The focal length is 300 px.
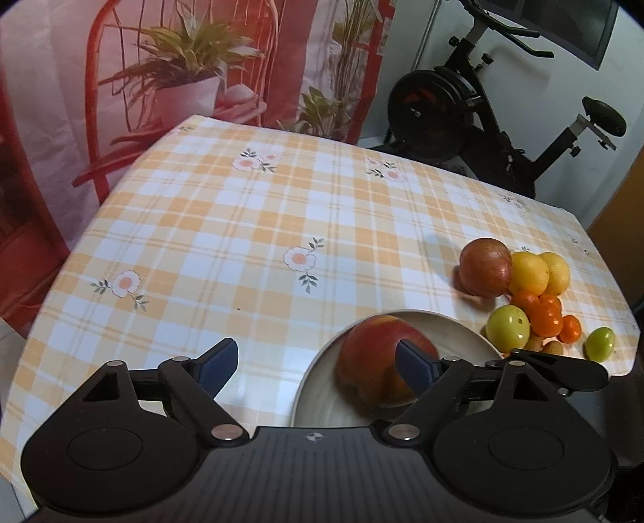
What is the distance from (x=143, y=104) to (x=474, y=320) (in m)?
0.582

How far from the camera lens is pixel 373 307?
26.8 cm

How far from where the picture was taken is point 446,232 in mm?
360

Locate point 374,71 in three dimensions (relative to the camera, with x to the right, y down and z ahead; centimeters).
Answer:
(19.7, -67.5, 82.9)

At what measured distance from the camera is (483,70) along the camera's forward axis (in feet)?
3.585

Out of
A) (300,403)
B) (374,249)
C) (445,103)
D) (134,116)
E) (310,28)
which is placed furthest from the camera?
(445,103)

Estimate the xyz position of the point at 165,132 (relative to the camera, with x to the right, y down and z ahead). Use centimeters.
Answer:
(-28.2, -26.4, 47.1)

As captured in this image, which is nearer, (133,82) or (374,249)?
(374,249)

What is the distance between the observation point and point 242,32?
0.435m

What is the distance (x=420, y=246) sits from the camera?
33.3cm

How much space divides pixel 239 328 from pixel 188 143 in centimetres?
32.2

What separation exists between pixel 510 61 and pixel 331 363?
162.3 centimetres

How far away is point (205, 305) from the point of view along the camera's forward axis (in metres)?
0.240

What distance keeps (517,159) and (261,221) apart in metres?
1.036

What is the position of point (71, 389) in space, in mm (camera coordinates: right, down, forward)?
(-193, 92, 165)

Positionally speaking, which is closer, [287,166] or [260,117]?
[287,166]

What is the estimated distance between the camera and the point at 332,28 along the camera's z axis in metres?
0.588

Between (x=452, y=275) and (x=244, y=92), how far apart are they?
558 mm

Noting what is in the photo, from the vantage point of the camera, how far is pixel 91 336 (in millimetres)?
197

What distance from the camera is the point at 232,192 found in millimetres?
336

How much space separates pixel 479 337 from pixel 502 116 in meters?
1.467

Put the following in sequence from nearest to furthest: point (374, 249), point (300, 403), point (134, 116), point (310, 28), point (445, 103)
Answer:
point (300, 403), point (374, 249), point (134, 116), point (310, 28), point (445, 103)

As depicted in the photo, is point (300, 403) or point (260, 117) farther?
point (260, 117)
